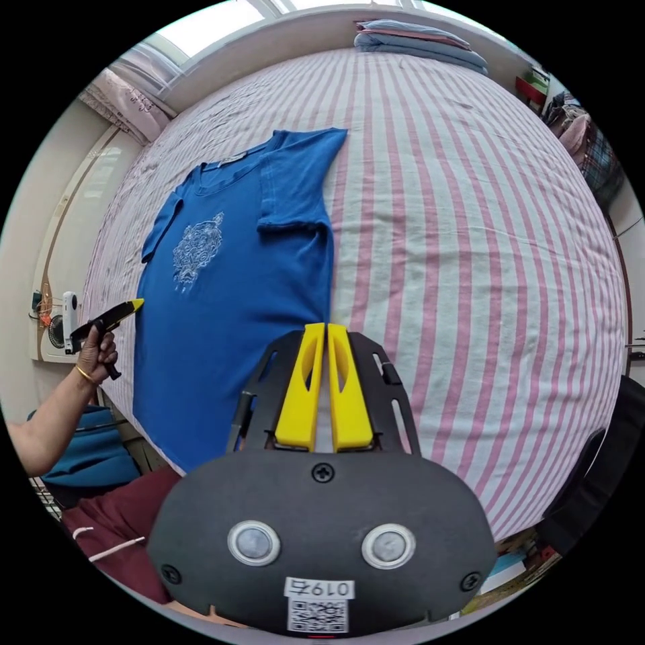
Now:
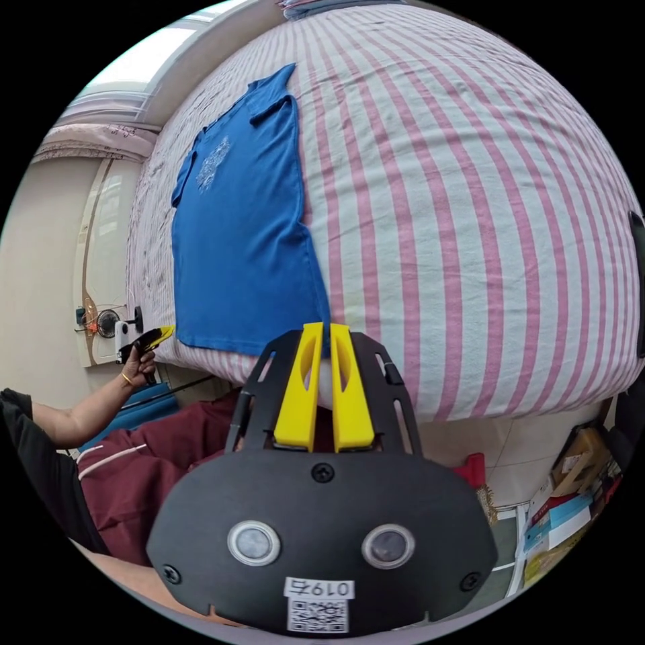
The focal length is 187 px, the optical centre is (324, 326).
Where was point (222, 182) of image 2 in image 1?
[203, 304]
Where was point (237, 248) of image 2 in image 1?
[222, 422]
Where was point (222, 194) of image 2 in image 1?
[202, 326]
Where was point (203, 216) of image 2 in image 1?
[176, 330]
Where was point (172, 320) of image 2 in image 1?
[129, 388]
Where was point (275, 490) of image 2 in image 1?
on the gripper
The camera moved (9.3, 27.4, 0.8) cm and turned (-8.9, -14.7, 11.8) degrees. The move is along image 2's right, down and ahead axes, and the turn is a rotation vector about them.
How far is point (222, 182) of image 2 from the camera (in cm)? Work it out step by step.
Same point in image 1: (203, 304)
Lens distortion: too large to triangulate
Depth by eye ≈ 31.1 cm
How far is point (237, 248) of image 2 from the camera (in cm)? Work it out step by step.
Same point in image 1: (222, 422)
Lens distortion: too large to triangulate
Depth by eye ≈ 30.0 cm
